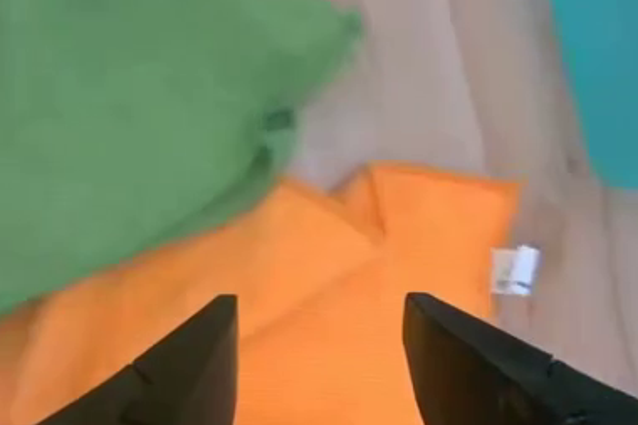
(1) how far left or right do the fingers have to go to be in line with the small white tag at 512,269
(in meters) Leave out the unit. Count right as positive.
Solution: +0.103
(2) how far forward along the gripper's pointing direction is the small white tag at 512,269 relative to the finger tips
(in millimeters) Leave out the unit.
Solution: 133
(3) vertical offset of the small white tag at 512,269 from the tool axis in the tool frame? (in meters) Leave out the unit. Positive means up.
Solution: -0.054
